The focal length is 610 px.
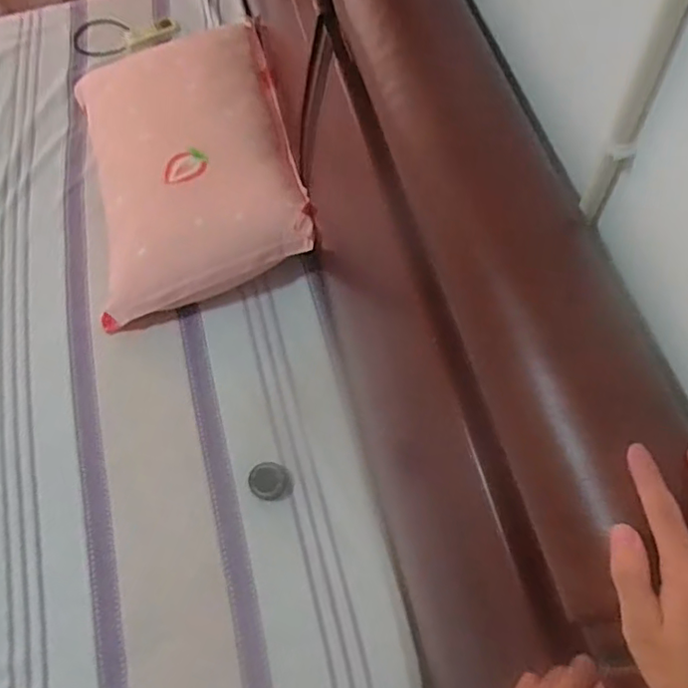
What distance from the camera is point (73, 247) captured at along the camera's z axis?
118.5cm

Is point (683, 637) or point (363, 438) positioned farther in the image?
point (363, 438)

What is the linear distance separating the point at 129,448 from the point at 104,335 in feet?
0.70

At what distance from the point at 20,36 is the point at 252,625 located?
141.8cm

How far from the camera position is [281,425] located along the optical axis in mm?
1018

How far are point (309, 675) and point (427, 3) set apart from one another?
846 millimetres

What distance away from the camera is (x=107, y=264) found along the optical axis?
113.3 cm

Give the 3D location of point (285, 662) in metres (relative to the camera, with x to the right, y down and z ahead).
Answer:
(-0.085, 0.460, 0.857)

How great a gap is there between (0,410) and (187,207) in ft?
1.54

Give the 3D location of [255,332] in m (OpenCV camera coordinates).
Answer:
(-0.158, -0.020, 1.090)

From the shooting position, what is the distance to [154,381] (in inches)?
41.68

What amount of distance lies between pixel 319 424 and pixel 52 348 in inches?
20.12

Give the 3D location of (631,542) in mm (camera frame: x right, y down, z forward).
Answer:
(172, 119, 352)

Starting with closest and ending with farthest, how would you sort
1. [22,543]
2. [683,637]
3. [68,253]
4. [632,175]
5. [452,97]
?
[683,637], [632,175], [452,97], [22,543], [68,253]

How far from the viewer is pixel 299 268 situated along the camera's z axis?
1.13 metres

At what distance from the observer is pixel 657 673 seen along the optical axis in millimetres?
315

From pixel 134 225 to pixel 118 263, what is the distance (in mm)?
72

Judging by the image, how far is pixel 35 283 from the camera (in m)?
1.19

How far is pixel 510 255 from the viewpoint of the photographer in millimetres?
492

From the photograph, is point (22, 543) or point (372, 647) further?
point (22, 543)

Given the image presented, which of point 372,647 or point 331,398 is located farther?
point 331,398

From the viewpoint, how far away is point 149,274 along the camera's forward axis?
3.425 ft

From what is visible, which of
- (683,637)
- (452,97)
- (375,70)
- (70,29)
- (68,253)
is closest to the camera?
(683,637)
